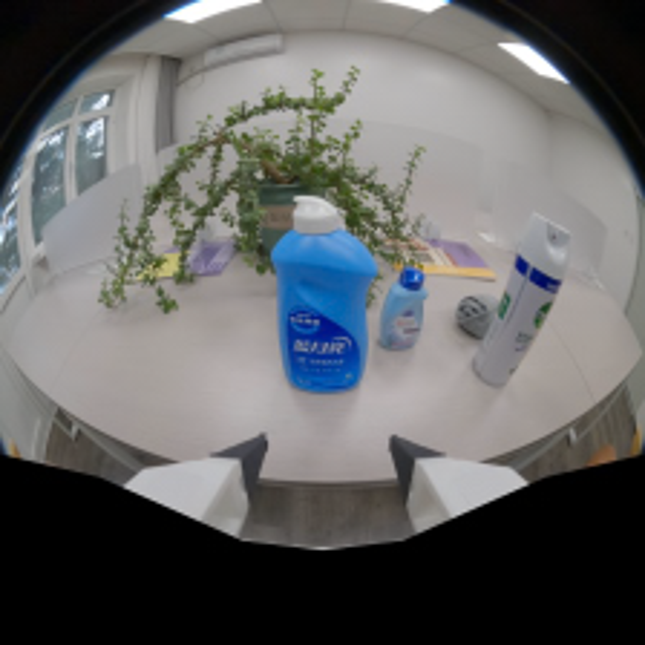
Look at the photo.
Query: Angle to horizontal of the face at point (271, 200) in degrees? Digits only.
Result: 86
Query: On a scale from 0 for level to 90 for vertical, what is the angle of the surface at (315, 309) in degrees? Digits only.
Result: 83
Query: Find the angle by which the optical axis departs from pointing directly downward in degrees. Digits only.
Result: 50
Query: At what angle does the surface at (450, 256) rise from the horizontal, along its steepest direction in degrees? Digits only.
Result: 1
